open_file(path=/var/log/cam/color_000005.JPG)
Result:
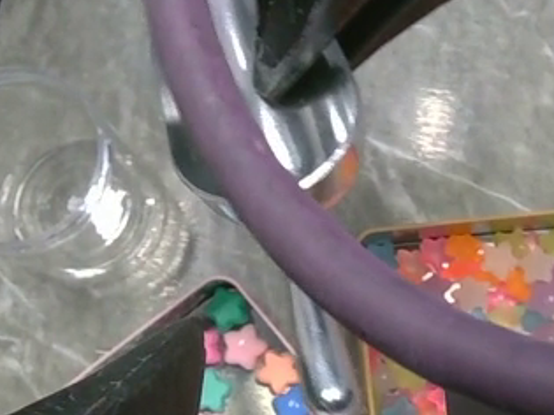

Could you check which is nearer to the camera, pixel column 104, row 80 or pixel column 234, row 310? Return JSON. {"value": "pixel column 234, row 310"}
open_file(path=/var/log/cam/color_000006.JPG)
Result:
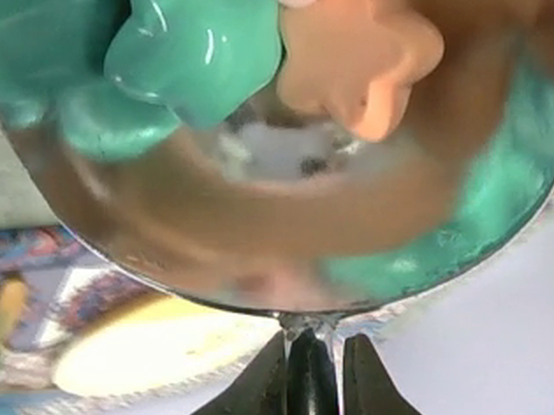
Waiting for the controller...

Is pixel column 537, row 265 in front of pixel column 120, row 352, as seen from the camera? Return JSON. {"value": false}
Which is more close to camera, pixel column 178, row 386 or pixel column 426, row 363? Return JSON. {"value": "pixel column 178, row 386"}
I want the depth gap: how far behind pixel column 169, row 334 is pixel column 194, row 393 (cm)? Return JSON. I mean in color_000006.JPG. {"value_cm": 22.8}
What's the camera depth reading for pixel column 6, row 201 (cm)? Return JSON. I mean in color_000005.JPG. {"value_cm": 41.7}
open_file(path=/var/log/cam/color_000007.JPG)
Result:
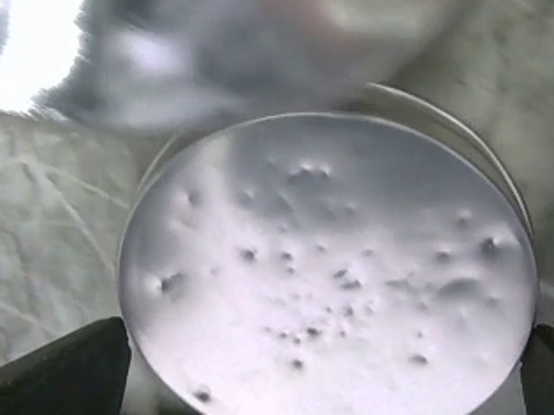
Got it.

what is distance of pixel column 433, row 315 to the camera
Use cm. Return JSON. {"value_cm": 13.3}
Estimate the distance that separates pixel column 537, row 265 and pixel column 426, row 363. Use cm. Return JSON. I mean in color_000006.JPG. {"value_cm": 21.3}
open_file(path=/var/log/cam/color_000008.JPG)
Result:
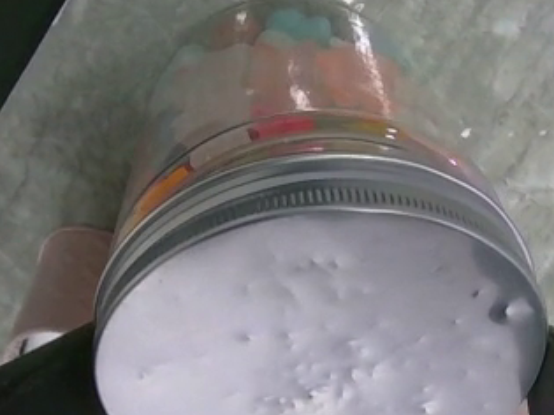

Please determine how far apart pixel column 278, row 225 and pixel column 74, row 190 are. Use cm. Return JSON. {"value_cm": 13.6}
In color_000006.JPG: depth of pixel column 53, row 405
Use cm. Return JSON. {"value_cm": 63.9}
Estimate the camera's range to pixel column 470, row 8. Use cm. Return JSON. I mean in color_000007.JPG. {"value_cm": 11.7}
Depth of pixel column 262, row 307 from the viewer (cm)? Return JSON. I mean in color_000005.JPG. {"value_cm": 39.1}
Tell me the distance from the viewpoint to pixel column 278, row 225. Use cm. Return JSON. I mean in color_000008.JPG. {"value_cm": 10.3}
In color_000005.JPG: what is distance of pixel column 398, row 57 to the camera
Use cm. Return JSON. {"value_cm": 42.2}
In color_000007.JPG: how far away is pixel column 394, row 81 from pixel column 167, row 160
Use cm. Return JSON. {"value_cm": 4.4}
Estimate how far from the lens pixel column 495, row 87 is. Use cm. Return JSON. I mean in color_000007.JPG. {"value_cm": 12.3}
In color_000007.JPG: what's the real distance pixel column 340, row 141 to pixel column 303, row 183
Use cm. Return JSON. {"value_cm": 1.0}
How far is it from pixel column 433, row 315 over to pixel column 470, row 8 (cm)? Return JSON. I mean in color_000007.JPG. {"value_cm": 5.8}
